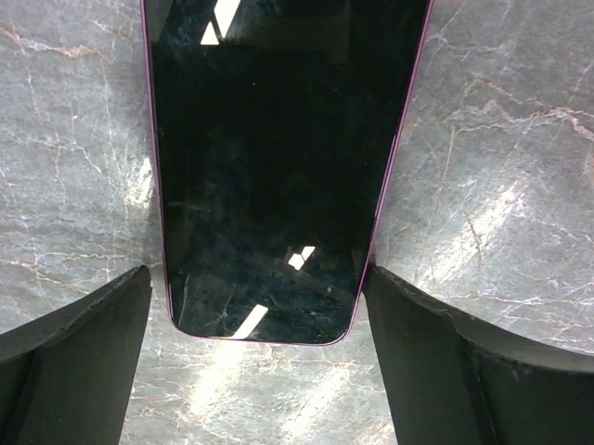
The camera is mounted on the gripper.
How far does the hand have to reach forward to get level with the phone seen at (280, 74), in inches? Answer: 0.8
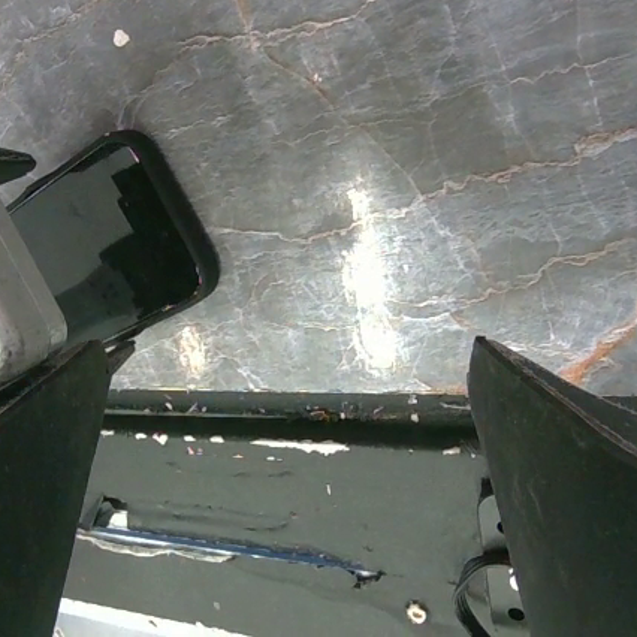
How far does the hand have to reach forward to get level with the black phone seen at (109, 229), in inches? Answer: 4.1
